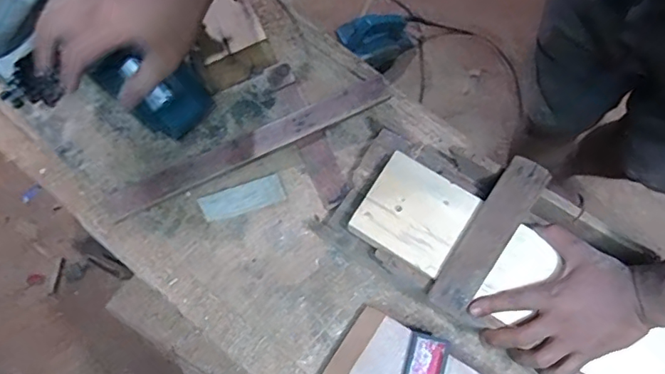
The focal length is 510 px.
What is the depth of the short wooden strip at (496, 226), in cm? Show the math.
Endpoints: (534, 162), (439, 307)
Actual size ≈ 18.3 cm
Apparent size = sqrt((534 - 439)^2 + (307 - 162)^2) = 173 px
Depth = focal length * actual size / apparent size = 510 * 18.3 / 173 = 53.9 cm
